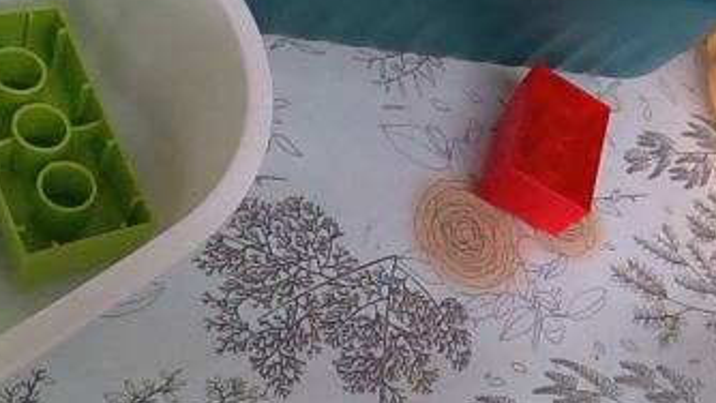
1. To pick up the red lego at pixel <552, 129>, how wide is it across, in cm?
3.7 centimeters
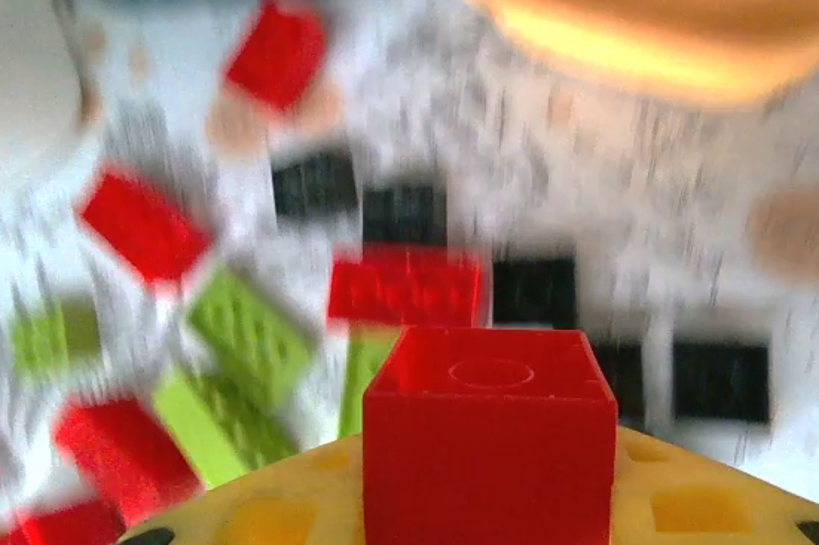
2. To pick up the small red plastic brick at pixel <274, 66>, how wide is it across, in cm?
3.4 centimeters
